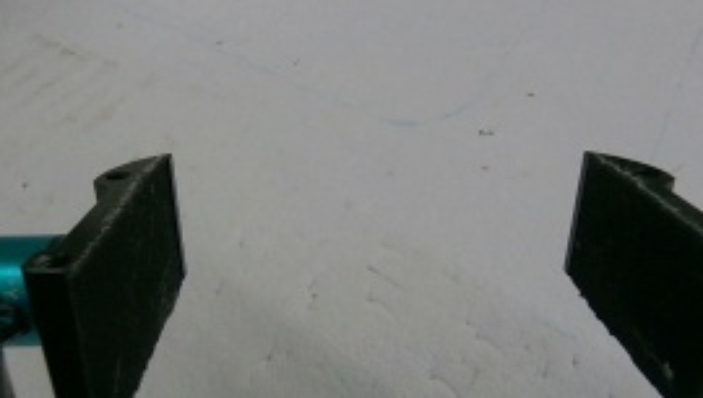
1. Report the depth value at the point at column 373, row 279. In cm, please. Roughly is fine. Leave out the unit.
18
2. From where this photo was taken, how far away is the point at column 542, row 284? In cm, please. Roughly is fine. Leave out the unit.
18
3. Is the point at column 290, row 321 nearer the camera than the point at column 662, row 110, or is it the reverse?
point at column 290, row 321
